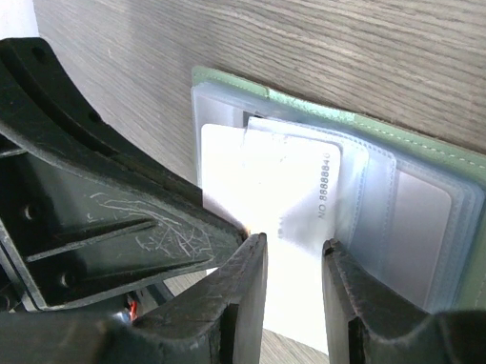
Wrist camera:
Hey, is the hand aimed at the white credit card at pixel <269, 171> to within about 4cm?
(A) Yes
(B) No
A
